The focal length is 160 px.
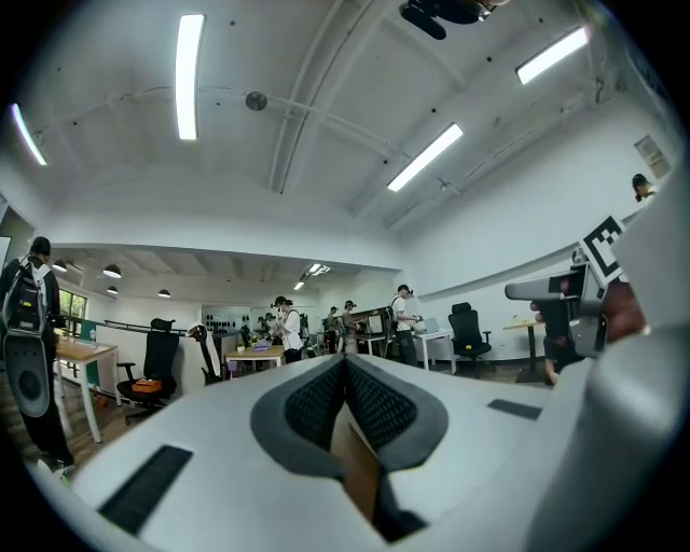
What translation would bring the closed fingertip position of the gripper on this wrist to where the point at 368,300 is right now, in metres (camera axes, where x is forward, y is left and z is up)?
(4.826, -0.737, -0.712)

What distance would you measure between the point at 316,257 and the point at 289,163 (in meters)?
1.561

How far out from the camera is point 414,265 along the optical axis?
11.685 feet

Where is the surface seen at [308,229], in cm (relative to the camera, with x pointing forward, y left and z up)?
(277.7, 61.9, 82.1)

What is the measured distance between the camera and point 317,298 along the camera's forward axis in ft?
18.417

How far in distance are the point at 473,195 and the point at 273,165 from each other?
345.3cm

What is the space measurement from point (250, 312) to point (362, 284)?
406.9cm

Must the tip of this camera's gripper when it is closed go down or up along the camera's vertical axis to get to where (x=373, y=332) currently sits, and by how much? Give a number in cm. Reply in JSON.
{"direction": "down", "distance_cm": 131.3}

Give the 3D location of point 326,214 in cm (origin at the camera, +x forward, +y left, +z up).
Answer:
(305.3, 34.8, 120.4)

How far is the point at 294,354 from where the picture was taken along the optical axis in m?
2.365

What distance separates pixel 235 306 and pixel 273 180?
15.205 feet

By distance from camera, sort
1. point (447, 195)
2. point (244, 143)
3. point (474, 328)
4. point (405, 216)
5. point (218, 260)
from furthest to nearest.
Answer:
point (218, 260), point (405, 216), point (447, 195), point (474, 328), point (244, 143)

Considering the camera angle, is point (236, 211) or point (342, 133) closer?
point (342, 133)

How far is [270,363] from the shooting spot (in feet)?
11.194

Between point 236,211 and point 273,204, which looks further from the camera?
point 273,204

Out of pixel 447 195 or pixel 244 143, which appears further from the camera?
pixel 447 195

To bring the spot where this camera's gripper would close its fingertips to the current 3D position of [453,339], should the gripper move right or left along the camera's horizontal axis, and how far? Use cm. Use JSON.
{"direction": "right", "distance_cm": 177.9}

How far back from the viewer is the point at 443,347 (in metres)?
2.867

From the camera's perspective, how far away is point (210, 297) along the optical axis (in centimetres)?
460.5

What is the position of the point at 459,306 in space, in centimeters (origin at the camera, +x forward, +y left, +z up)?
(255.7, -209.5, -56.7)

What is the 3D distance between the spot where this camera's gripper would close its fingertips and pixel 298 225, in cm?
285.4

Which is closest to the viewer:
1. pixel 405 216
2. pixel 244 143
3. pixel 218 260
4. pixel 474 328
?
pixel 244 143

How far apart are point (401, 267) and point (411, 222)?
109.9cm

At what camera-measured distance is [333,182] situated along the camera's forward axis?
2.734 meters

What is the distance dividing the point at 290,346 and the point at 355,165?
311.9cm

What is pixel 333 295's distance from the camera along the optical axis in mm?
6457

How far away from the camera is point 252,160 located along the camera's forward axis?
2091mm
